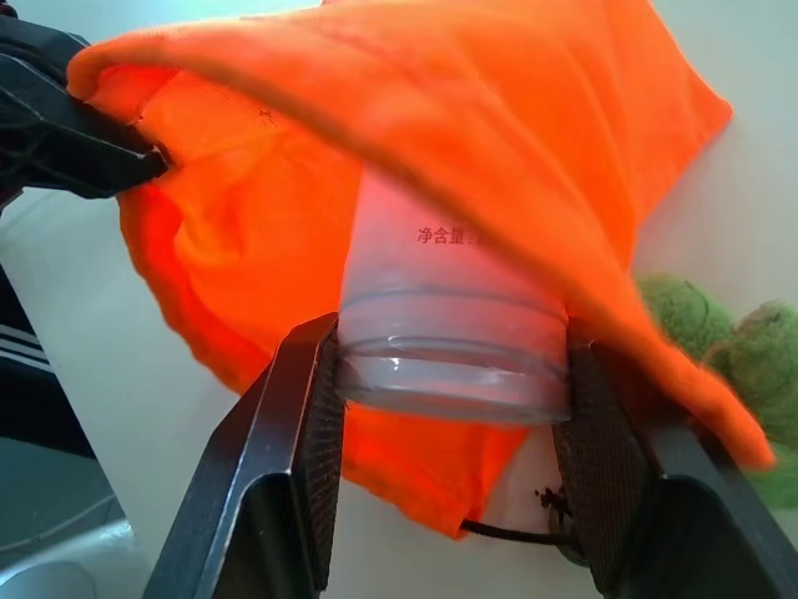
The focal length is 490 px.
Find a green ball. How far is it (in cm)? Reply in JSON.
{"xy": [688, 315], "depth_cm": 14.2}
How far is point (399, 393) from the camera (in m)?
0.076
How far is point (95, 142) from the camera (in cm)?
10.1
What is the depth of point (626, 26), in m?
0.150
